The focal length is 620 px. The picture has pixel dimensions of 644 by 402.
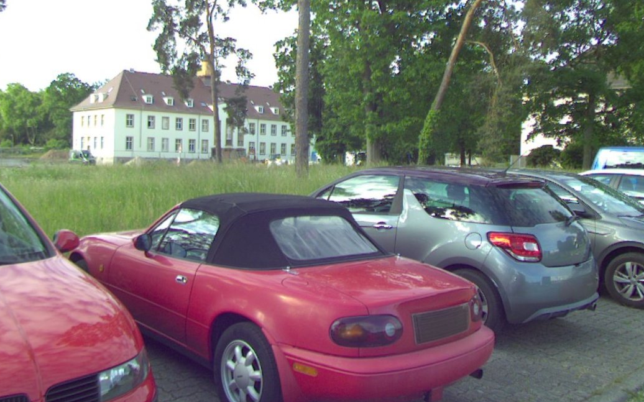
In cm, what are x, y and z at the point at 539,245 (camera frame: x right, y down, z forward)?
(177, 34, 536)

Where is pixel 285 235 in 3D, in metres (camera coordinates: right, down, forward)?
(-0.25, 0.21, 4.10)

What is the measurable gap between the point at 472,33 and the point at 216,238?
43.1m

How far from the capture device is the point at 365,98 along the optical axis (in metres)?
45.4

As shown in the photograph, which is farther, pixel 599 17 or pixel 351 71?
pixel 599 17

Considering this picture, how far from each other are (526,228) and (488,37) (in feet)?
134

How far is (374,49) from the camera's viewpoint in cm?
4393

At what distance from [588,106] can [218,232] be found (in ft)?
185

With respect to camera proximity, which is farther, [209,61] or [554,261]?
[209,61]

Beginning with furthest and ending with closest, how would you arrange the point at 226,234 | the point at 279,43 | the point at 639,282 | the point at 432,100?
1. the point at 279,43
2. the point at 432,100
3. the point at 639,282
4. the point at 226,234

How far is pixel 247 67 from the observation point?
5543 cm

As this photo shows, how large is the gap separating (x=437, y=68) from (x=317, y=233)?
41915mm

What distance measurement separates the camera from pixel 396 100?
47.6m

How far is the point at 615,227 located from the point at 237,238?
5.31 metres

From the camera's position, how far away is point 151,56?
173 feet

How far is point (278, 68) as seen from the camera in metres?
77.2

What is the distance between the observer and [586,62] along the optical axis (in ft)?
158

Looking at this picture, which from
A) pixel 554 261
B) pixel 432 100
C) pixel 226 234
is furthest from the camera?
pixel 432 100

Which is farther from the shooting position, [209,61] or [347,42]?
[209,61]

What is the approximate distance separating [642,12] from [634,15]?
7.26 meters

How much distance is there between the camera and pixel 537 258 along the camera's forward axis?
218 inches

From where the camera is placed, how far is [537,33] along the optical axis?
141 ft

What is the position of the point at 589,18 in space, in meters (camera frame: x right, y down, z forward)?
(21.39, -14.29, 51.99)
